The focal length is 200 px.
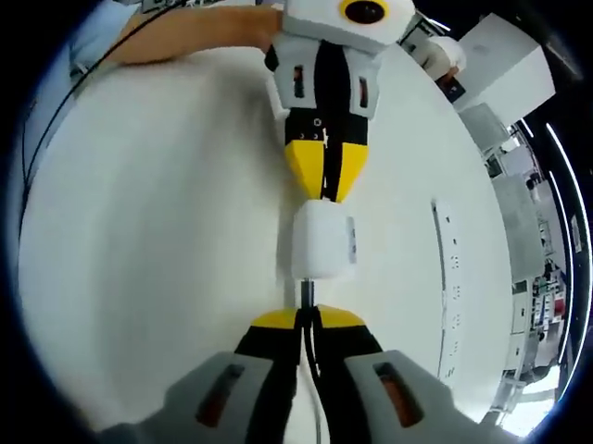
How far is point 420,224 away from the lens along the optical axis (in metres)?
0.207

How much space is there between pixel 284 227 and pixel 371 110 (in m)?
0.107

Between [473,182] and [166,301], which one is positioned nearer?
[166,301]

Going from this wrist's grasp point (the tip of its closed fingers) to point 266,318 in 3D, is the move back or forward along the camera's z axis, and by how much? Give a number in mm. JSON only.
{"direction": "back", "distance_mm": 39}

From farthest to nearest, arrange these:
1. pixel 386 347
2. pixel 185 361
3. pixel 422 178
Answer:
pixel 422 178
pixel 386 347
pixel 185 361

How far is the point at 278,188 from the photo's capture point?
15.2cm

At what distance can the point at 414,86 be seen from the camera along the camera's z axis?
0.445 metres

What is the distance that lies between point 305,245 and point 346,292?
0.197 feet

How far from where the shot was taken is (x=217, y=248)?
12.1 cm

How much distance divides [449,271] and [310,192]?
221 millimetres

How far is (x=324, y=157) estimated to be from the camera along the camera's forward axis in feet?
0.395

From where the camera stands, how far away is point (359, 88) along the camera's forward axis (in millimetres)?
112

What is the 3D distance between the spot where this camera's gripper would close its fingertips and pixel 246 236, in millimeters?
70

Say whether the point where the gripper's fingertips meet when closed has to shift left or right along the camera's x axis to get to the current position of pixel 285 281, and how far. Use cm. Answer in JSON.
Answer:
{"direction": "left", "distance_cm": 2.6}

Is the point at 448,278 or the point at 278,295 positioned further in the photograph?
the point at 448,278

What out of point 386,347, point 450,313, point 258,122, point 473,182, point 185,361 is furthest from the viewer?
point 473,182

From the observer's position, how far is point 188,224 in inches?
4.62

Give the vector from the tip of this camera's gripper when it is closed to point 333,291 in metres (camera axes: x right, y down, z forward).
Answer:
(0.009, -0.003, 0.014)

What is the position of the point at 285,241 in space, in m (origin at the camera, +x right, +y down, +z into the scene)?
(-0.015, 0.014, 0.141)

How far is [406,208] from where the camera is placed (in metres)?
0.204

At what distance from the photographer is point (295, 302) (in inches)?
5.06

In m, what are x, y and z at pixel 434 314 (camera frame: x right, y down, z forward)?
(0.150, 0.109, 0.176)

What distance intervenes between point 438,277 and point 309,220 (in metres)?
0.190

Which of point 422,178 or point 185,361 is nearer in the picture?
point 185,361

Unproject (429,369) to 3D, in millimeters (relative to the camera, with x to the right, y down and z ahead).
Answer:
(150, 180, 151)

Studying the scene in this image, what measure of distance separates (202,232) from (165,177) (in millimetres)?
56

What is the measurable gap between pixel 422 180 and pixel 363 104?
0.176 meters
